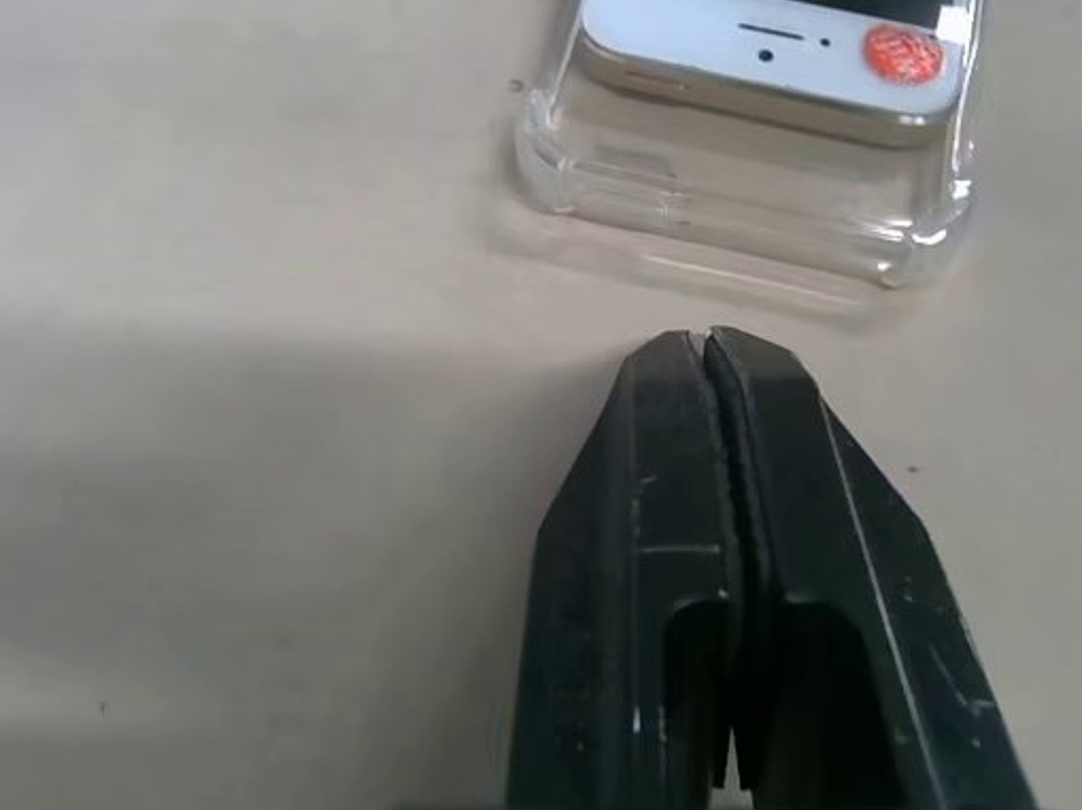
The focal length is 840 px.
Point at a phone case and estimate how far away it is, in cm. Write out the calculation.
Position in the image: (823, 211)
Edge pixels: (542, 68), (973, 199)
Apparent size = sqrt((973 - 542)**2 + (199 - 68)**2) = 450 px
Physical size ~ 6.4 cm
Depth = focal length * physical size / apparent size = 840 * 6.4 / 450 = 11.9 cm
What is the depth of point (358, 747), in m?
0.086
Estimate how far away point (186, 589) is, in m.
0.091
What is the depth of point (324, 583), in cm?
9.2
